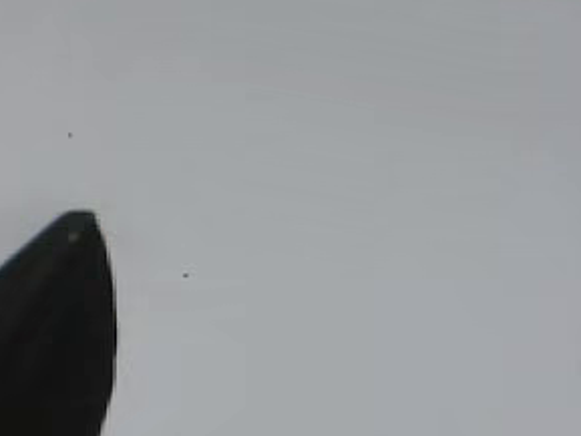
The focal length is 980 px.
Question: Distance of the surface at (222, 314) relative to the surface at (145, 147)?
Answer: 7.9 cm

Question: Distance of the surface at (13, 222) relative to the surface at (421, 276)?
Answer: 15.1 cm

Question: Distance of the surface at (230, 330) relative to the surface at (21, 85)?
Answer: 14.0 cm

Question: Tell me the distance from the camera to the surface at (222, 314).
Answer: Roughly 35.9 cm.

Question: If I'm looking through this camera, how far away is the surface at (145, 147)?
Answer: Approximately 39.5 cm.

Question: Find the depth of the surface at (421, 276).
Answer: I'd say 36.6 cm.

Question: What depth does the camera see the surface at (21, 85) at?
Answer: Maybe 41.0 cm.

